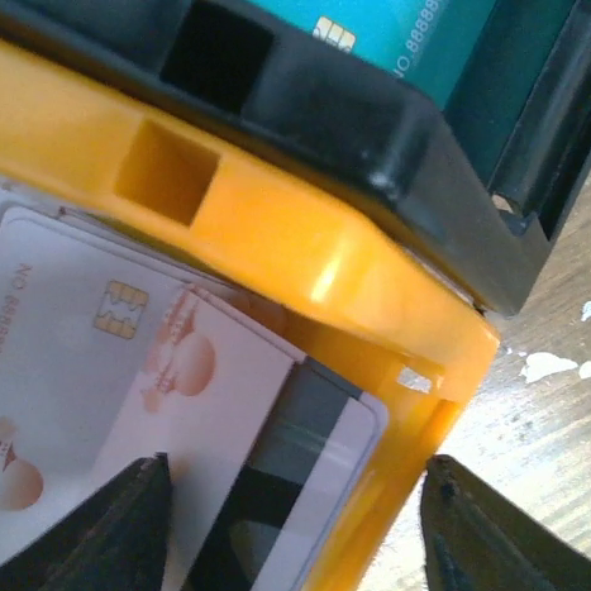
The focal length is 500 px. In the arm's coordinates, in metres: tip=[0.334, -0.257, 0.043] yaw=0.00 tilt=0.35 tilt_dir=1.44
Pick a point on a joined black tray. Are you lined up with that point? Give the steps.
Joined black tray: at (392, 114)
Where the gripper would land: (293, 487)
Error right in the image ≈ 0.006 m
Error up in the image ≈ 0.055 m
Image right, in the arm's axes = (cos(yaw), sin(yaw)) = (cos(0.00), sin(0.00)) = (1.000, 0.000)
Image up, in the arm's axes = (-sin(yaw), cos(yaw)) = (0.000, 1.000)
Move = error right × image right + error up × image up = 0.006 × (1.000, 0.000) + 0.055 × (0.000, 1.000) = (0.006, 0.055) m
Goal = tip + move = (0.334, -0.257) + (0.006, 0.055) = (0.340, -0.202) m
Length of the move = √(0.006² + 0.055²) = 0.055 m
Lined up (within 0.02 m)? 0.055 ≥ 0.02, so no
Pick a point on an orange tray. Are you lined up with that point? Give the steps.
Orange tray: at (304, 242)
Where the gripper would land: (293, 487)
Error right in the image ≈ 0.000 m
Error up in the image ≈ 0.045 m
Image right, in the arm's axes = (cos(yaw), sin(yaw)) = (cos(0.00), sin(0.00)) = (1.000, 0.000)
Image up, in the arm's axes = (-sin(yaw), cos(yaw)) = (0.000, 1.000)
Move = error right × image right + error up × image up = 0.000 × (1.000, 0.000) + 0.045 × (0.000, 1.000) = (0.000, 0.045) m
Goal = tip + move = (0.334, -0.257) + (0.000, 0.045) = (0.334, -0.212) m
Length of the move = √(0.000² + 0.045²) = 0.045 m
Lined up (within 0.02 m)? 0.045 ≥ 0.02, so no
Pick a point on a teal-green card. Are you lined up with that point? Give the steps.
Teal-green card: at (392, 31)
Where the gripper would land: (293, 487)
Error right in the image ≈ 0.022 m
Error up in the image ≈ 0.089 m
Image right, in the arm's axes = (cos(yaw), sin(yaw)) = (cos(0.00), sin(0.00)) = (1.000, 0.000)
Image up, in the arm's axes = (-sin(yaw), cos(yaw)) = (0.000, 1.000)
Move = error right × image right + error up × image up = 0.022 × (1.000, 0.000) + 0.089 × (0.000, 1.000) = (0.022, 0.089) m
Goal = tip + move = (0.334, -0.257) + (0.022, 0.089) = (0.356, -0.168) m
Length of the move = √(0.022² + 0.089²) = 0.092 m
Lined up (within 0.02 m)? 0.092 ≥ 0.02, so no
